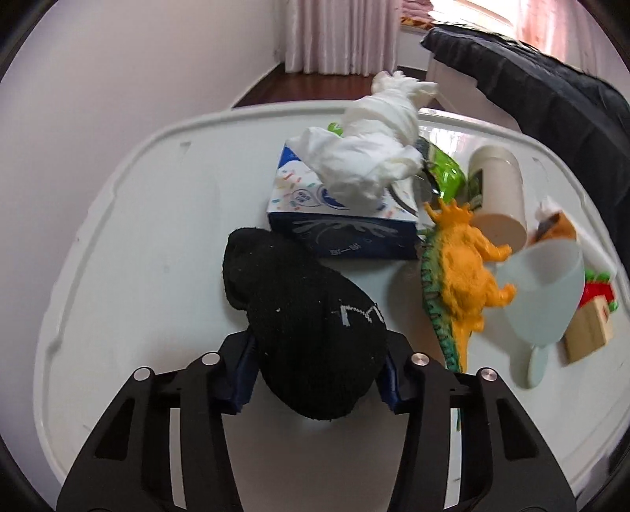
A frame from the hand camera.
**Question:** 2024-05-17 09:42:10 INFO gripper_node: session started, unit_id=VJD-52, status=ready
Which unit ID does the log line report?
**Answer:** VJD-52

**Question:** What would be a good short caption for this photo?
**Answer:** Gripper reaching over a cluttered white table

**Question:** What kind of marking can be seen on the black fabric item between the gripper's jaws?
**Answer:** It has a small white line marking that looks like part of a letter or logo.

**Question:** Estimate depth: the black sock at pixel x=299, y=299. Measure in inches.
**Answer:** 3.2

**Question:** whether the white table at pixel x=138, y=236 is farther from the viewer than the orange toy dinosaur at pixel x=460, y=268
**Answer:** yes

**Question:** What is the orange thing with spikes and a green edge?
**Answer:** A toy dinosaur or lizard-like figure

